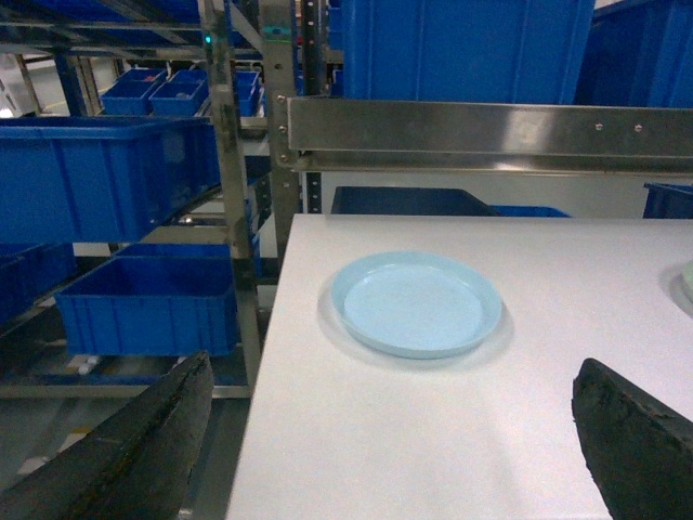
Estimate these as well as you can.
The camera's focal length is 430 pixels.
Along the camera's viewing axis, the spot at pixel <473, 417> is 13.8in out.
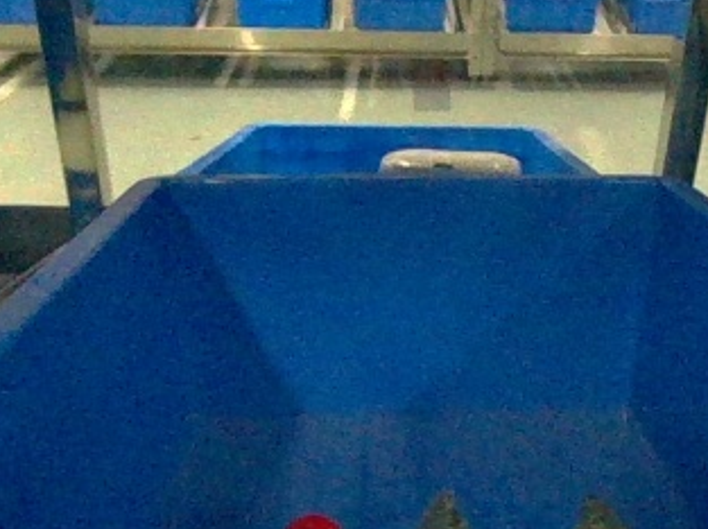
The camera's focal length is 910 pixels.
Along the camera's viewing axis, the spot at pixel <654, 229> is 23.4in out.
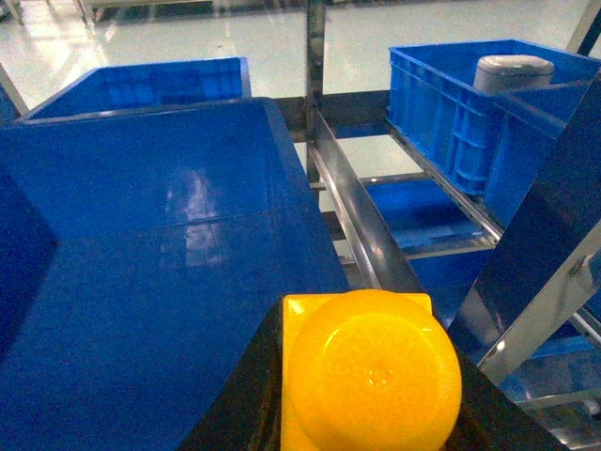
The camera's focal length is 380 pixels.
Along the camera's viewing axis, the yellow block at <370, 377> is 2.4in out.
